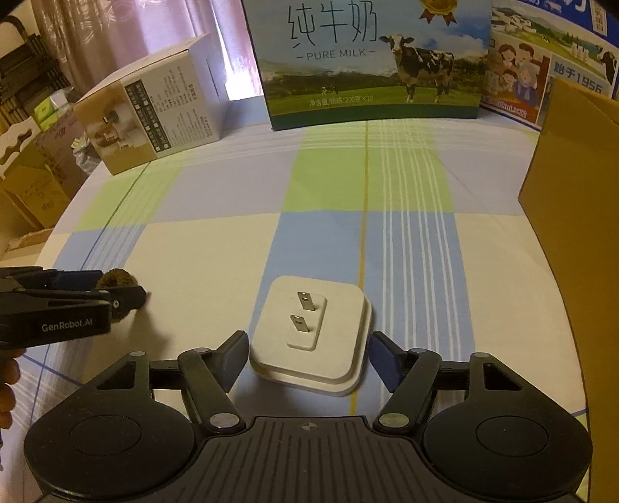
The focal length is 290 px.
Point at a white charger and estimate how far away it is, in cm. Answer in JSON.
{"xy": [312, 329], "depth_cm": 12.9}
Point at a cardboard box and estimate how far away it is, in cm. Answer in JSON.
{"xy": [162, 105], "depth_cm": 27.9}
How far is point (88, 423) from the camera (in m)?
0.045
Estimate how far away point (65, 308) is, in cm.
11.3
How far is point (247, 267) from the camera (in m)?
0.216
